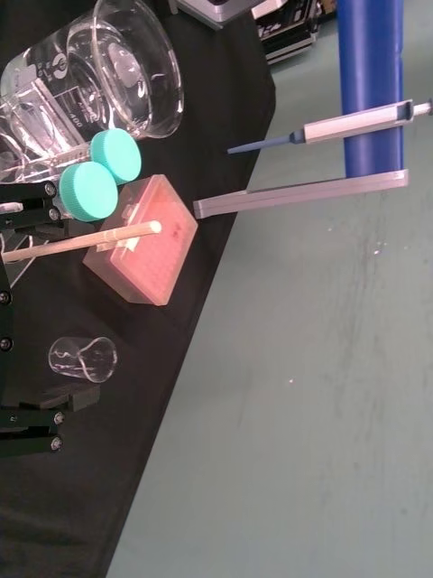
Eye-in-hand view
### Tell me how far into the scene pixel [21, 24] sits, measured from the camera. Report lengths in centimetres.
29.8 cm

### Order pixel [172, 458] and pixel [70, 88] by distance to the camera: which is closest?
pixel [70, 88]

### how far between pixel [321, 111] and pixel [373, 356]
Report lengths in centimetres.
92.7 cm

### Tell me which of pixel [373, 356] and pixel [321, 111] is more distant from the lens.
pixel [321, 111]

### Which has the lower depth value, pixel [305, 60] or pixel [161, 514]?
pixel [161, 514]

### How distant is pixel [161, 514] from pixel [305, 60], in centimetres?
169.8 cm

